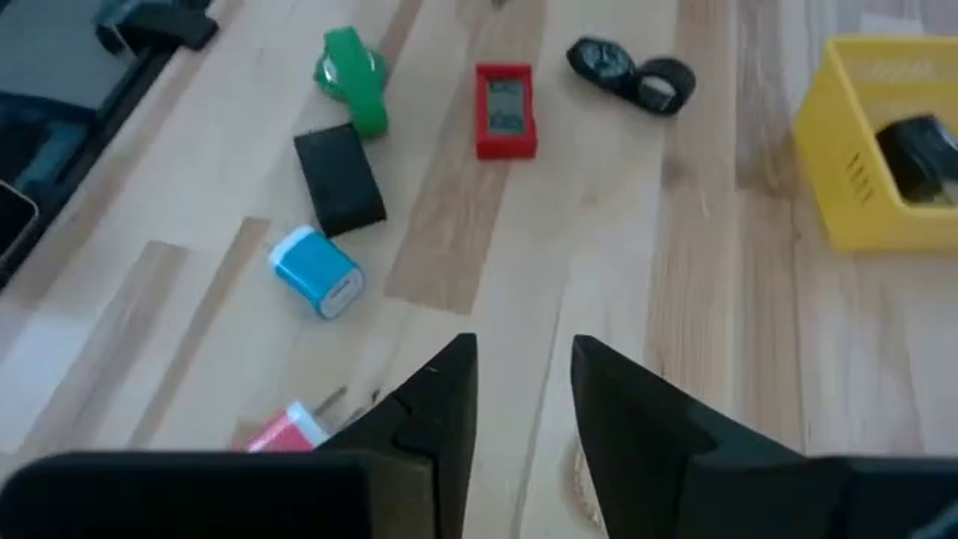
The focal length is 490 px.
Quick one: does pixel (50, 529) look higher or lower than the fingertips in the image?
Lower.

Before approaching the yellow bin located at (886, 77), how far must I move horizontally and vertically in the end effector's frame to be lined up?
Right by 22.3 centimetres, up by 6.2 centimetres.

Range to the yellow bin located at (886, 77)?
27.6 centimetres.

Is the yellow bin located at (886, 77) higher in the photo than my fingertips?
Yes.

